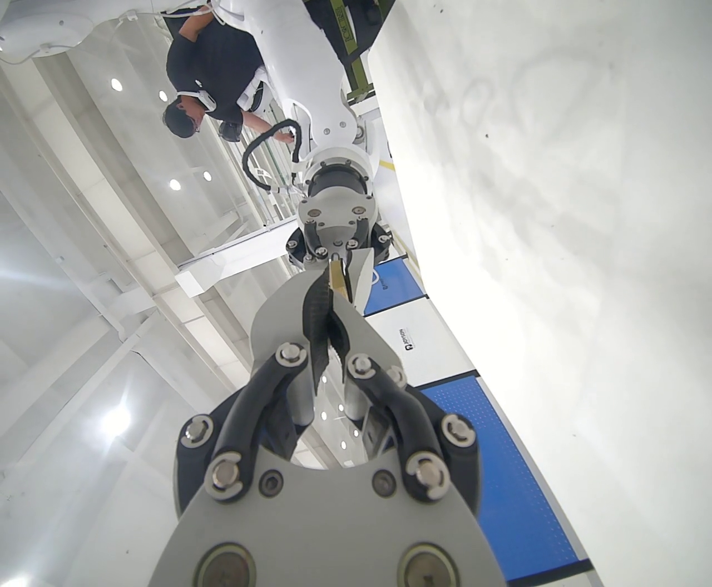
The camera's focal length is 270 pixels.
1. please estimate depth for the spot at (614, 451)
18.9 centimeters
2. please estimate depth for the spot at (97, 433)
248.4 centimeters
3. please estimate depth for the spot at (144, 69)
369.5 centimeters
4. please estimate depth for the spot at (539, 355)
26.9 centimeters
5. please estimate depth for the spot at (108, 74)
323.0 centimeters
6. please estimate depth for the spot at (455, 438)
7.1 centimeters
